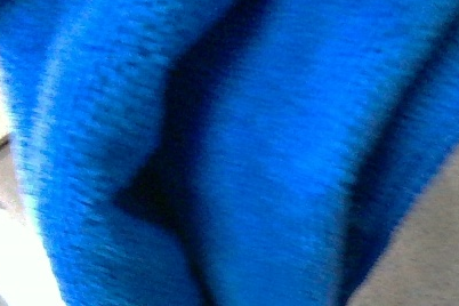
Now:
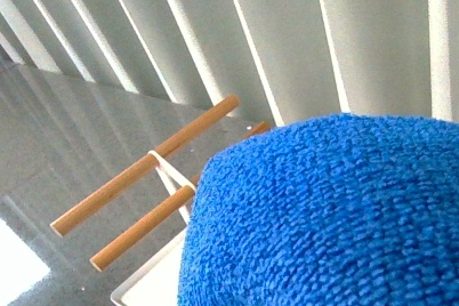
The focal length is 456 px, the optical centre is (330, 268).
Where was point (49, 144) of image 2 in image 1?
hidden
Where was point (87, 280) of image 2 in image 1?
hidden
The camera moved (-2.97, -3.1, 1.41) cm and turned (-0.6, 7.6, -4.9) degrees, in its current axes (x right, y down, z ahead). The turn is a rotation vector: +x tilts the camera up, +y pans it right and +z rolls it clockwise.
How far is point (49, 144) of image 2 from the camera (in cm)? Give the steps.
Match in image 1: hidden, so can't triangulate
Estimated depth ≈ 88.6 cm
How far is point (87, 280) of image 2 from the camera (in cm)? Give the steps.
Match in image 1: hidden, so can't triangulate
Estimated depth ≈ 57.5 cm
